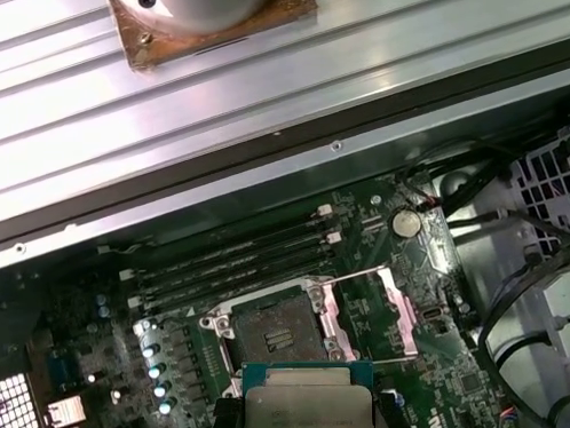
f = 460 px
**Work out how far the point at [482, 262] is from the camera's viewpoint.
[a] 0.241 meters
[b] 0.344 meters**
[b] 0.344 meters

**How much distance separates the camera from the point at [58, 92]?
[a] 0.701 meters
[b] 0.189 meters
[c] 0.364 meters**
[c] 0.364 meters

**Is it more than 0.6 meters from the camera to the point at [69, 419]?
[a] No
[b] Yes**
[a] No

**Which is at less depth: the point at [347, 9] or the point at [158, 404]?
[a] the point at [347, 9]
[b] the point at [158, 404]**
[b] the point at [158, 404]

**How far off is the point at [477, 260] from whoever took this picture?
[a] 2.232 meters
[b] 1.197 meters
[c] 0.642 meters
[d] 0.344 meters**
[d] 0.344 meters

**I'm wondering how far the point at [477, 260] is from the point at [69, 419].
[a] 0.196 meters
[b] 0.311 meters**
[b] 0.311 meters

